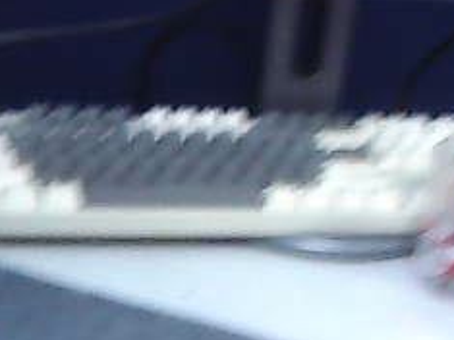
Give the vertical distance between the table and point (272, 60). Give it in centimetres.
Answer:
9.5
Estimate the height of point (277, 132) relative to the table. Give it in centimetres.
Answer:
5.4
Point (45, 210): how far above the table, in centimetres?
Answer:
3.0
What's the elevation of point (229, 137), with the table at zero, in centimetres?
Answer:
5.2
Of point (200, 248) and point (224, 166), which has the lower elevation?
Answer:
point (200, 248)
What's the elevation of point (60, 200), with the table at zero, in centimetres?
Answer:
3.4
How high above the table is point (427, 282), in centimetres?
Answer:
0.0
